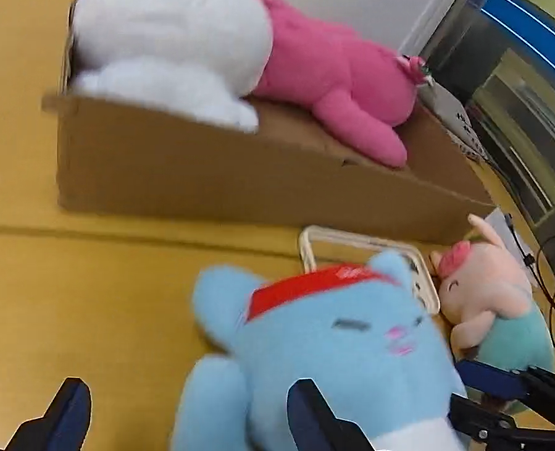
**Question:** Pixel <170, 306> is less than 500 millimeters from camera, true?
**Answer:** yes

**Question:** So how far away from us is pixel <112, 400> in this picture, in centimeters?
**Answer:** 16.0 centimeters

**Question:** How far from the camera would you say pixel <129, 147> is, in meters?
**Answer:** 0.193 meters

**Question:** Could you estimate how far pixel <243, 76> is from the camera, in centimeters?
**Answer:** 26.7 centimeters

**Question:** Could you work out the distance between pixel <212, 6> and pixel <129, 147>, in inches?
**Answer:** 4.8 inches

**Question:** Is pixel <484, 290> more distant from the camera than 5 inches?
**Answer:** yes

